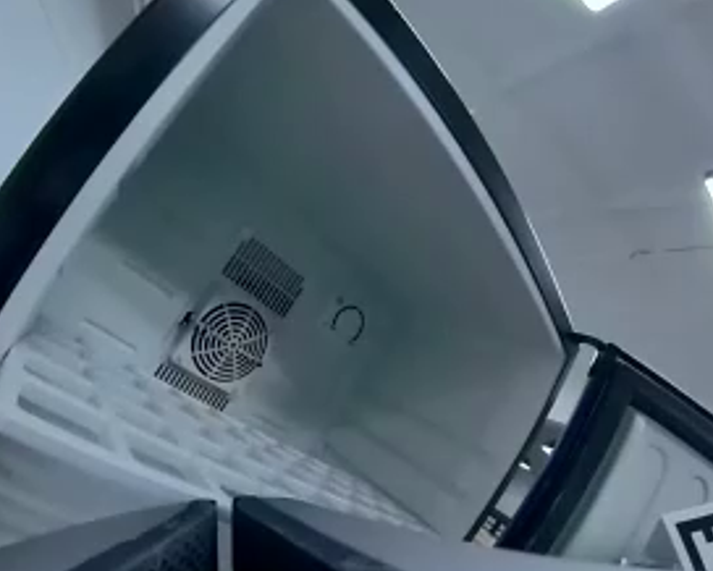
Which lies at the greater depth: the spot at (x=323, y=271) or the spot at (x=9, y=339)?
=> spot at (x=323, y=271)
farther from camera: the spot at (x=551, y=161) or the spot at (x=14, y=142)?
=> spot at (x=551, y=161)
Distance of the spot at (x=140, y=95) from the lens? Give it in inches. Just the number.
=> 4.3
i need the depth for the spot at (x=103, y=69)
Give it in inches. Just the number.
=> 3.9
